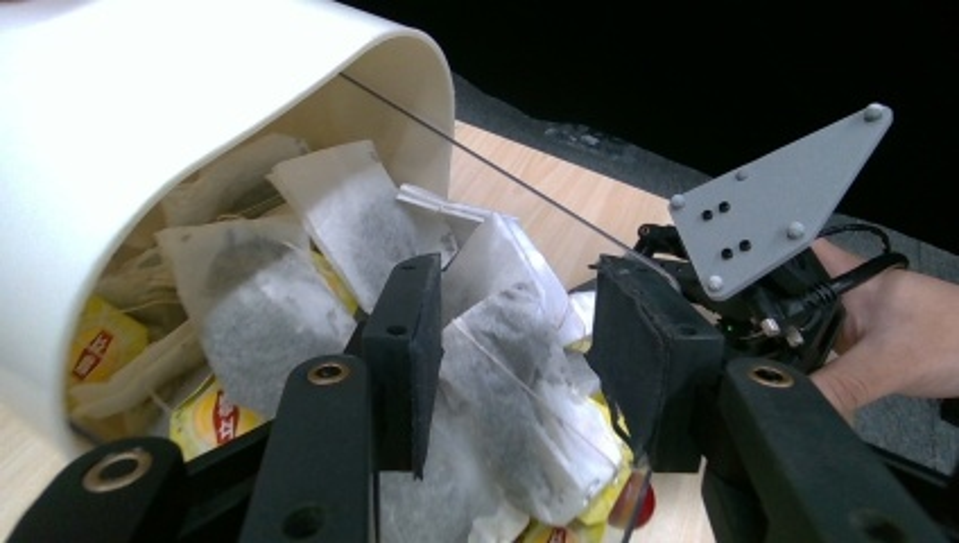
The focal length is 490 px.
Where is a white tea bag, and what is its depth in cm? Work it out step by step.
Pixel: (270, 320)
Edges: (200, 332), (314, 269)
Apparent span = √((314 − 200)² + (332 − 269)²) = 130 px
Real span ≈ 3.4 cm
Distance from the camera = focal length × real span ÷ apparent span = 490 × 3.4 ÷ 130 = 12.8 cm
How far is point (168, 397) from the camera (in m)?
0.126
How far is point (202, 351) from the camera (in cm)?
12.7
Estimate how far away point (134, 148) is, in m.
0.079
